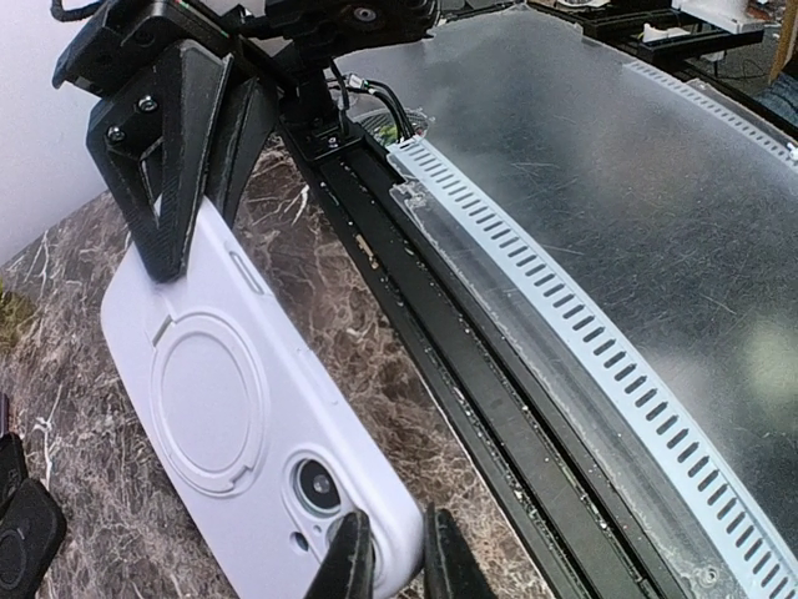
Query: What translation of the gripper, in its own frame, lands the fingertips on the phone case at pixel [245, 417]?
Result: 4.2 cm left, then 1.3 cm up, then 2.5 cm forward
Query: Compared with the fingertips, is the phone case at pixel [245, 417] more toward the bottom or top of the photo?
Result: top
